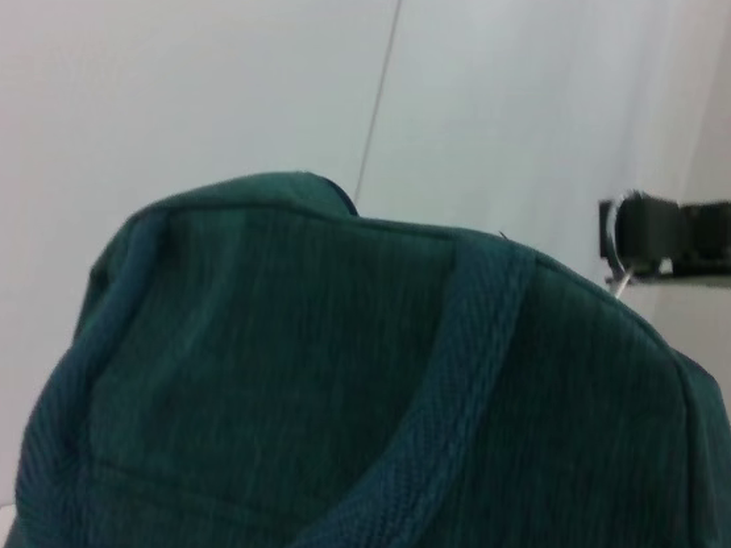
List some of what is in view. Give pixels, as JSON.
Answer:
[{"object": "bag", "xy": [290, 382]}]

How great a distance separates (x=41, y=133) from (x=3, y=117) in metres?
0.021

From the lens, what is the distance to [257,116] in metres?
0.531

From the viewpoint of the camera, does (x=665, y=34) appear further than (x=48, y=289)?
Yes

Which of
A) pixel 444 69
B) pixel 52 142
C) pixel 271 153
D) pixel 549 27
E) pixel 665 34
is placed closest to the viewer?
pixel 52 142

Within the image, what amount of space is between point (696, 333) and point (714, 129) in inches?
15.52

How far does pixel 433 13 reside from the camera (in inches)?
26.53

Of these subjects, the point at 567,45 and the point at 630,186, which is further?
the point at 630,186

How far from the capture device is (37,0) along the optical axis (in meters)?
0.391

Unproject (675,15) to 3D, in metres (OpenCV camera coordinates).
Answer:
(0.467, -0.392, 1.216)

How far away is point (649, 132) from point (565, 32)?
420mm

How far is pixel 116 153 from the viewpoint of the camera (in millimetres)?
448

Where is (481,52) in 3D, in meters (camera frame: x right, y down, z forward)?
(0.109, -0.209, 0.754)

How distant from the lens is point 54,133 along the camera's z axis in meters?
0.414

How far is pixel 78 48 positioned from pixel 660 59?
3.332 feet

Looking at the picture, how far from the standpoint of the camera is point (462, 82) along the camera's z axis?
73.9 cm

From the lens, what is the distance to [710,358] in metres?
1.545

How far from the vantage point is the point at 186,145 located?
19.16 inches
